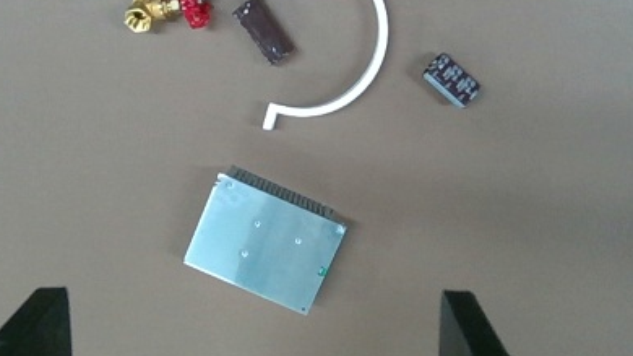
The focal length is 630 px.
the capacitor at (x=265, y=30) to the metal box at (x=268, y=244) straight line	0.202m
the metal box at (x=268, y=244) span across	0.131m
